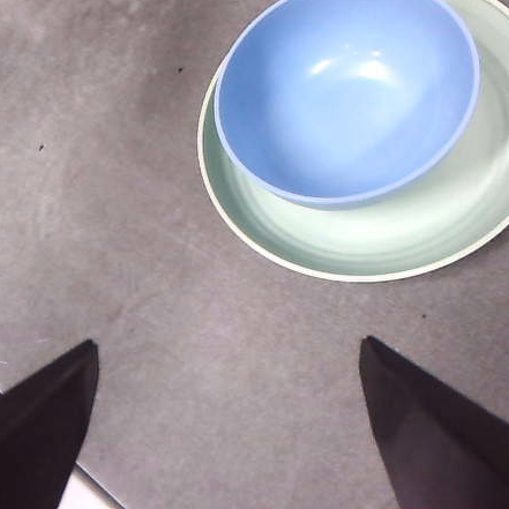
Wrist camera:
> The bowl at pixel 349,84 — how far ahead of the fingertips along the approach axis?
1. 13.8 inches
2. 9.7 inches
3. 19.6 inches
2
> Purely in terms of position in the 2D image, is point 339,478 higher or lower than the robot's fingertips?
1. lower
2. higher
1
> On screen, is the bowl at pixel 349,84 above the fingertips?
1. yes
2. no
1
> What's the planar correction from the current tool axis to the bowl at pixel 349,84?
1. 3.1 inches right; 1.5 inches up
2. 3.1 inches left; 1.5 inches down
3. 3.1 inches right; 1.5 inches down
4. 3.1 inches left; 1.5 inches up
1
